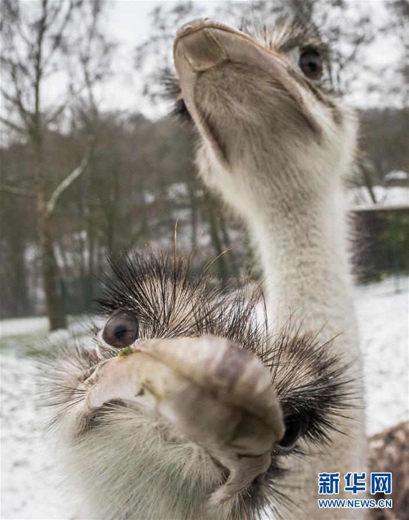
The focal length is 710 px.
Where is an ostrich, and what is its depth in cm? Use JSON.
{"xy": [281, 185], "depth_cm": 61.1}
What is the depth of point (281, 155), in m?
0.605
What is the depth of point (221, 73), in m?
0.553
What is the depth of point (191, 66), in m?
0.548
